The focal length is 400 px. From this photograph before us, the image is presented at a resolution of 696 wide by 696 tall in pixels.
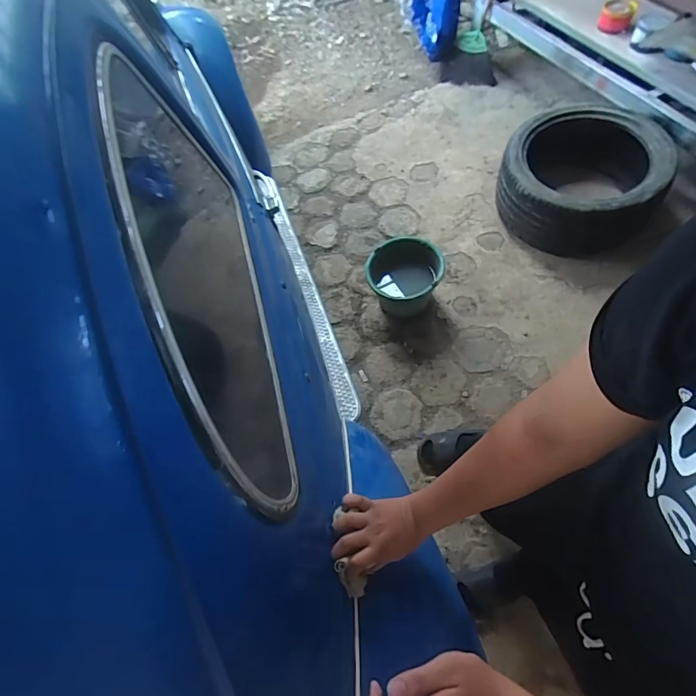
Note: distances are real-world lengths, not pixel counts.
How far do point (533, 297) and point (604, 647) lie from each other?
133.0 cm

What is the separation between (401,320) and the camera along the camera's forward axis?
1.634 meters

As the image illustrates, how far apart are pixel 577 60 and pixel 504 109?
1.483ft

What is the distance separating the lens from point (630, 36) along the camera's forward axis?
153.8 cm

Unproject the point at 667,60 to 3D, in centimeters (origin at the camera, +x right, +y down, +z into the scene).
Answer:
(117.8, -106.0, 146.6)

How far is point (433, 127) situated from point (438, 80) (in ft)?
1.293

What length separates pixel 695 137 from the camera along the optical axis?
140.3 cm

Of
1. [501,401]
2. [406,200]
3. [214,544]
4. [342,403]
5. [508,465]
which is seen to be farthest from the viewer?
[406,200]

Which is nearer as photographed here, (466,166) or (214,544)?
(214,544)

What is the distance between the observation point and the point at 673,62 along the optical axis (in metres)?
1.474

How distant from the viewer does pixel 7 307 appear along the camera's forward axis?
0.315 meters

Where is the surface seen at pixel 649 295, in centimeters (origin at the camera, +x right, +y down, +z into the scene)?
(21.2, -3.7, 28.0)

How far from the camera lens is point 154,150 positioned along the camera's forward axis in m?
2.374

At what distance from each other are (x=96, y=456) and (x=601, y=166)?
1.932 meters

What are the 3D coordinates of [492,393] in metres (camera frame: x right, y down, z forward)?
(0.529, 0.166, 1.457)

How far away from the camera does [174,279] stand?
2015 mm

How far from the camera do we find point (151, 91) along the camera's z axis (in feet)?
2.022

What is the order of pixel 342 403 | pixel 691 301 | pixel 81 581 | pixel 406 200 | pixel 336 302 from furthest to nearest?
pixel 406 200 > pixel 336 302 > pixel 342 403 > pixel 81 581 > pixel 691 301

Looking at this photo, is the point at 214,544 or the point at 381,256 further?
the point at 381,256

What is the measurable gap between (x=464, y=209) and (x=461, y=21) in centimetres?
119.5

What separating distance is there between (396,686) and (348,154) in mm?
2172

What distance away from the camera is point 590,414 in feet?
1.254
